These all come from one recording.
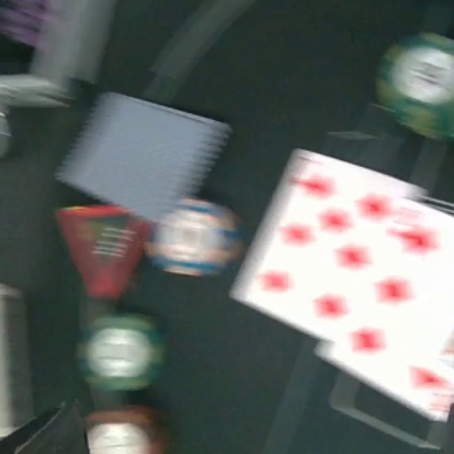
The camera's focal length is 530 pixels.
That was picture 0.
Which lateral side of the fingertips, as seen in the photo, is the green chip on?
right

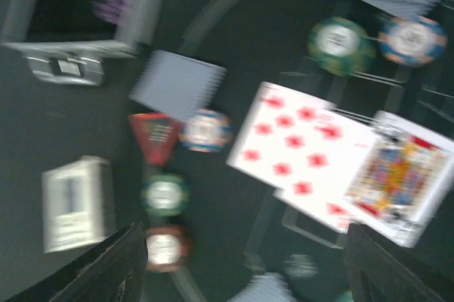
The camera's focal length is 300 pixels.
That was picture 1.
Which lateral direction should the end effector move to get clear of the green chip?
left

